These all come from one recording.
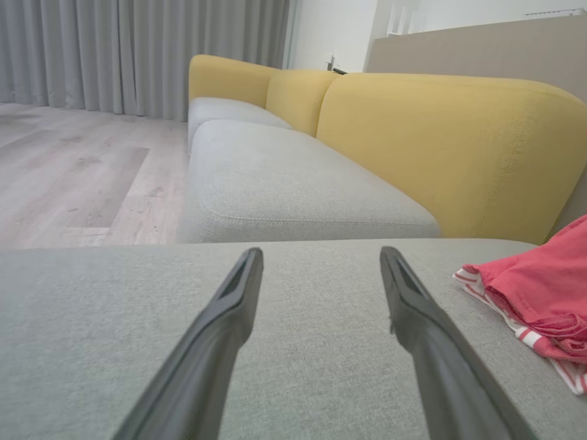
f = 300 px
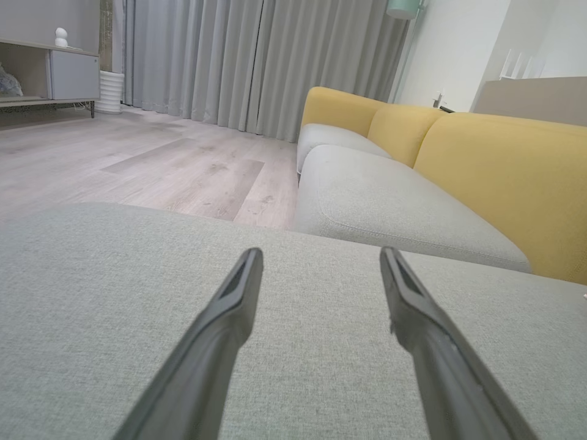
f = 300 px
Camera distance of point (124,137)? Roughly 224.3 centimeters.
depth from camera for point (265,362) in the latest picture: Roughly 21.3 centimeters.
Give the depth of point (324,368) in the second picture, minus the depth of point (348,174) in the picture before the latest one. -57.6 centimeters.
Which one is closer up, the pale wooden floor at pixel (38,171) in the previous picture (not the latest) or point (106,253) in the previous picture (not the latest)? Point (106,253) in the previous picture (not the latest).
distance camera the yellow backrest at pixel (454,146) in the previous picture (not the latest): Roughly 73.2 centimeters.
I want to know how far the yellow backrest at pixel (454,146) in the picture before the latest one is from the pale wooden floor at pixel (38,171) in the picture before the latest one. Roughly 173.3 centimeters.
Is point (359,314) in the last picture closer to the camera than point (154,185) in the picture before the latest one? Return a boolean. True
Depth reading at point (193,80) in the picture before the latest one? Roughly 254.1 centimeters.
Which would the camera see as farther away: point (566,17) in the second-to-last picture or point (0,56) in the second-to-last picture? Point (0,56) in the second-to-last picture.
